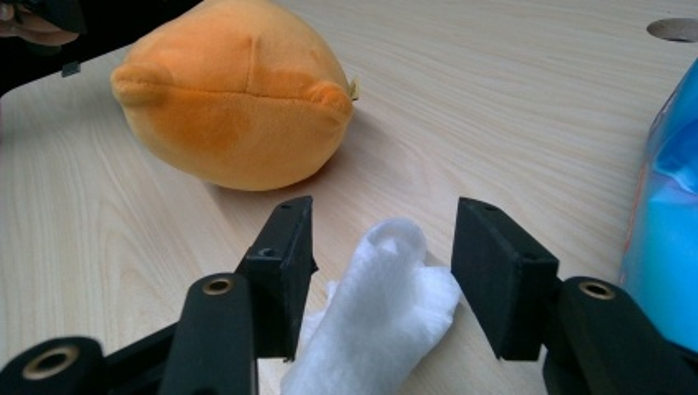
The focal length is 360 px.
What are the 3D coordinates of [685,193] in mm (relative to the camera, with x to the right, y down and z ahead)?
(112, -1, 118)

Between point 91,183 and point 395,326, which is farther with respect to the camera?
point 91,183

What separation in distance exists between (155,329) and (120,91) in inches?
4.60

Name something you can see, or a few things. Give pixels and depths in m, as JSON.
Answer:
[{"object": "plush", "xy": [234, 99], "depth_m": 0.172}, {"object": "wipe", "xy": [382, 303], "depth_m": 0.147}]

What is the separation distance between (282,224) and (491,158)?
0.177 m

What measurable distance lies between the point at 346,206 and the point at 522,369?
12.1cm

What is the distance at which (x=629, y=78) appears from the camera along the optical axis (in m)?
0.261

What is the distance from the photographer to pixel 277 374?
0.503ft

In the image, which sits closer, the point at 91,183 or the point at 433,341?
the point at 433,341

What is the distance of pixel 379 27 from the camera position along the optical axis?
0.414 metres

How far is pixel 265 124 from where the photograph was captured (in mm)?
182

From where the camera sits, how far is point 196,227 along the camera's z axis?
0.227 metres

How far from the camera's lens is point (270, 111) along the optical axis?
0.589 feet

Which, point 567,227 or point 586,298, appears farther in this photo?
point 567,227

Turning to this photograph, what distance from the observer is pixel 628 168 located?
201 millimetres

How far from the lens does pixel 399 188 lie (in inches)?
8.70

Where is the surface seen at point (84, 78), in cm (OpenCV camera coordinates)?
(-34.3, -15.5, 46.2)

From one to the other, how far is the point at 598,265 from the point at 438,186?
8.9 cm
